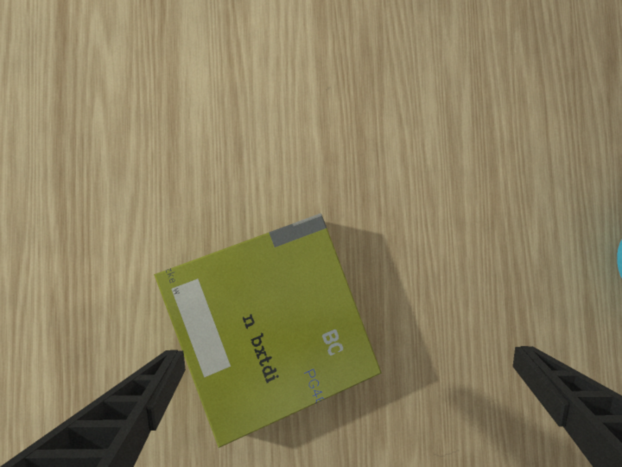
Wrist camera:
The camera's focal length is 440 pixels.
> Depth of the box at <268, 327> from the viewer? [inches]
7.9
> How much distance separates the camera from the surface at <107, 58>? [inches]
8.8
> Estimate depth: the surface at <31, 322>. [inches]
8.2
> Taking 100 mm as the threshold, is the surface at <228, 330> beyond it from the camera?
yes
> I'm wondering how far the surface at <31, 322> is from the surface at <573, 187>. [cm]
30.4
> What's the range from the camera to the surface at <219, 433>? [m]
0.194
